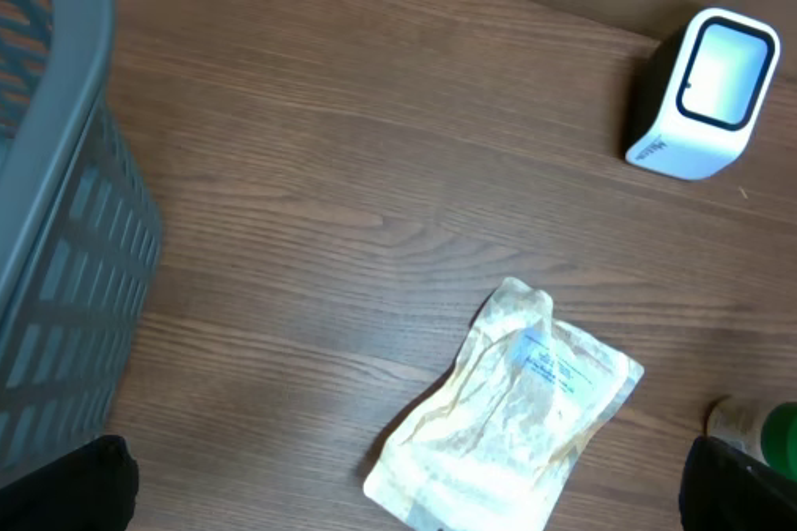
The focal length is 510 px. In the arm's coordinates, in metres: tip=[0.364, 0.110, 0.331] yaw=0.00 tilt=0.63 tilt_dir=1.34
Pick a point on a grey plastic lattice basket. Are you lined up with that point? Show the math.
Grey plastic lattice basket: at (21, 226)
Going straight down, the gripper lands at: (315, 388)
Error right in the image ≈ -0.103 m
Error up in the image ≈ 0.062 m
Image right, in the arm's axes = (cos(yaw), sin(yaw)) = (cos(0.00), sin(0.00)) = (1.000, 0.000)
Image up, in the arm's axes = (-sin(yaw), cos(yaw)) = (0.000, 1.000)
Move = error right × image right + error up × image up = -0.103 × (1.000, 0.000) + 0.062 × (0.000, 1.000) = (-0.103, 0.062) m
Target = tip + move = (0.364, 0.110) + (-0.103, 0.062) = (0.261, 0.172) m
Length of the move = √((-0.103)² + 0.062²) = 0.120 m
Lined up (within 0.02 m)? 0.120 ≥ 0.02, so no
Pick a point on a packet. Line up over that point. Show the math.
Packet: at (479, 457)
Going straight down, the gripper lands at: (315, 388)
Error right in the image ≈ 0.132 m
Error up in the image ≈ -0.053 m
Image right, in the arm's axes = (cos(yaw), sin(yaw)) = (cos(0.00), sin(0.00)) = (1.000, 0.000)
Image up, in the arm's axes = (-sin(yaw), cos(yaw)) = (0.000, 1.000)
Move = error right × image right + error up × image up = 0.132 × (1.000, 0.000) + (-0.053) × (0.000, 1.000) = (0.132, -0.053) m
Target = tip + move = (0.364, 0.110) + (0.132, -0.053) = (0.496, 0.057) m
Length of the move = √(0.132² + (-0.053)²) = 0.142 m
Already lined up (within 0.02 m)? 0.142 ≥ 0.02, so no
